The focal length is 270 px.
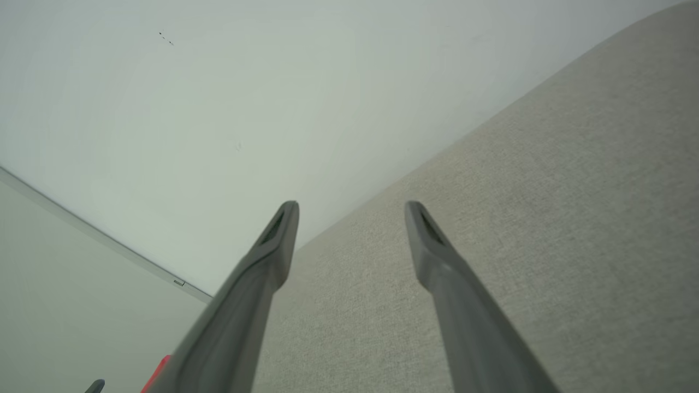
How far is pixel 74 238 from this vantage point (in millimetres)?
852

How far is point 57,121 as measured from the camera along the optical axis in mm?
690

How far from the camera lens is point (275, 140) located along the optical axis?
0.663 meters

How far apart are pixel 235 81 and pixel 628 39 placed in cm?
67.3

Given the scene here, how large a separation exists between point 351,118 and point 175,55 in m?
0.412

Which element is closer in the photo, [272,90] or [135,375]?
[272,90]

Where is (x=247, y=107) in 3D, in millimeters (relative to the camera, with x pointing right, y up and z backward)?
(-239, 203, -625)

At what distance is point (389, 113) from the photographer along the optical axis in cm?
59.7

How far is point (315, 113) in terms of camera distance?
2.020 ft

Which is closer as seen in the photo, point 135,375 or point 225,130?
point 225,130

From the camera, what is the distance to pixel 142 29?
547 millimetres

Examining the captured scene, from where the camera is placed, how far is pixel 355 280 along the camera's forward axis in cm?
34.6

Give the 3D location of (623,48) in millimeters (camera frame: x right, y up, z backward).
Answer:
(334, 176, -301)

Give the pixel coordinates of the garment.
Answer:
[155,373]

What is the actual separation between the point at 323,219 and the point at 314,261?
30.6cm

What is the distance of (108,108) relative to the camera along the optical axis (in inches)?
25.93

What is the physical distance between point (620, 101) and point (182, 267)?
1.203 m

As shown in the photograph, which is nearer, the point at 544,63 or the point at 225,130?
the point at 544,63
